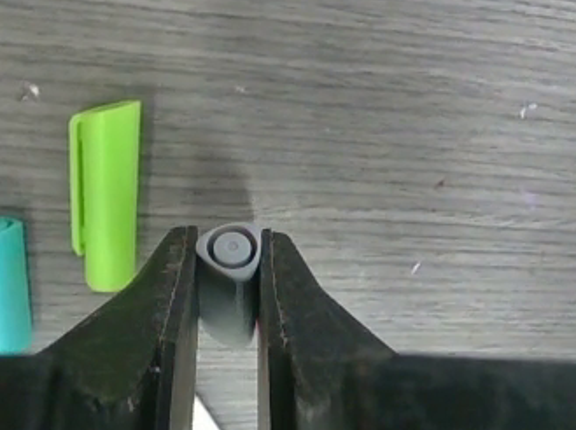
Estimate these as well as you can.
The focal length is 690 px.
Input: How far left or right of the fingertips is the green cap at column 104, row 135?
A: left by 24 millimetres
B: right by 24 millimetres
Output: A: left by 24 millimetres
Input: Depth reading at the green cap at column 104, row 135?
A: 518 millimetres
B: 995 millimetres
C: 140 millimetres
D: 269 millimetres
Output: C: 140 millimetres
